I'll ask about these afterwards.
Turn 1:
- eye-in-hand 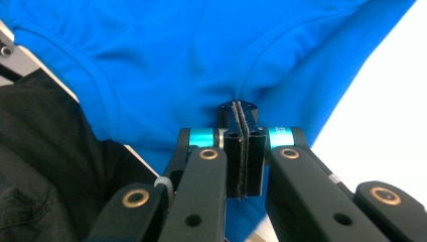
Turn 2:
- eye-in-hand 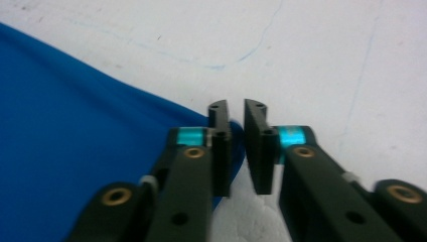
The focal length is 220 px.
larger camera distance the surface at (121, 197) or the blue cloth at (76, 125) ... the blue cloth at (76, 125)
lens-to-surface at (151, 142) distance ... 12.7 centimeters
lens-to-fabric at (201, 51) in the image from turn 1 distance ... 16.9 centimeters
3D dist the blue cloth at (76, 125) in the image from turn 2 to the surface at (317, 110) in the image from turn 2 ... 15.4 centimeters
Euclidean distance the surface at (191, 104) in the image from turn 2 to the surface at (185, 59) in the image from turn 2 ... 4.1 centimeters
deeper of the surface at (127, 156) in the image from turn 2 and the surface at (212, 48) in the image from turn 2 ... the surface at (212, 48) in the image from turn 2
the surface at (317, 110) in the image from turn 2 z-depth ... 13.5 centimeters
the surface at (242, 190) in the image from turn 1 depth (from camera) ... 9.7 centimeters
